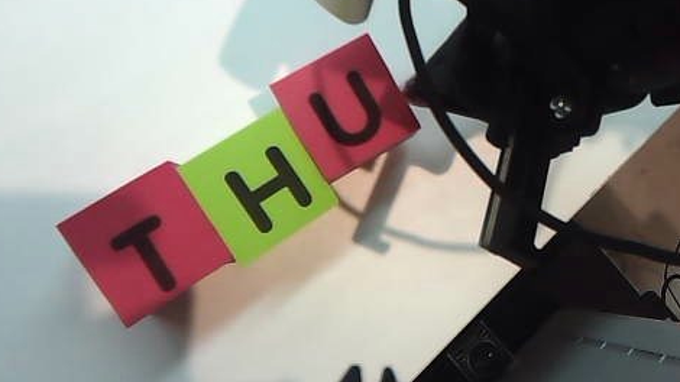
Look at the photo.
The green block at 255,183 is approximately 49 mm in width.
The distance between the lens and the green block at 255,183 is 288 mm.
